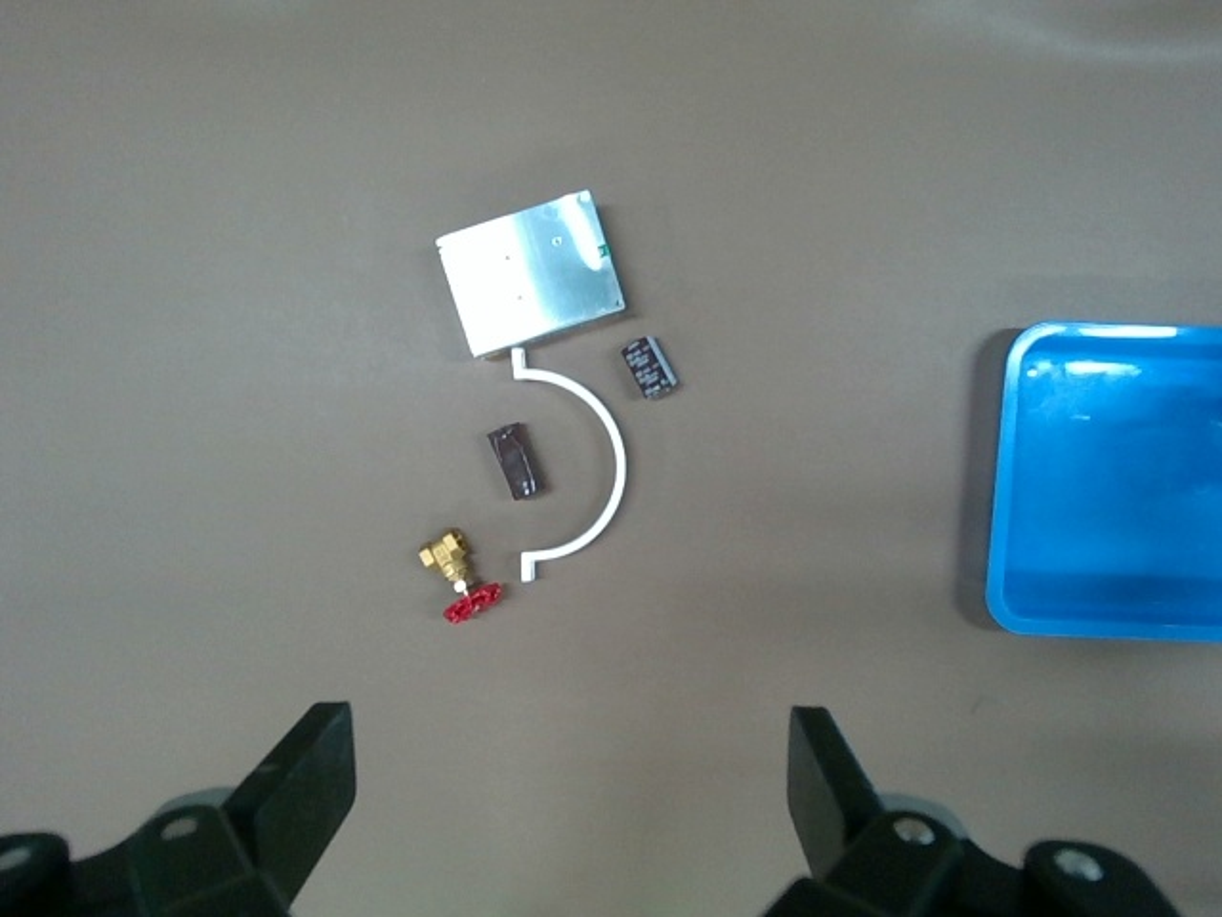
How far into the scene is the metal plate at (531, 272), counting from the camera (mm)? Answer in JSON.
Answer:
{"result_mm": 594}
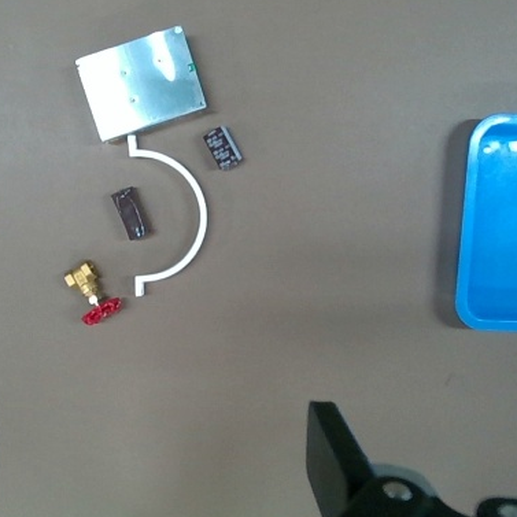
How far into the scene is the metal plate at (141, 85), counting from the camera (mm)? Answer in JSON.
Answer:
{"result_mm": 619}
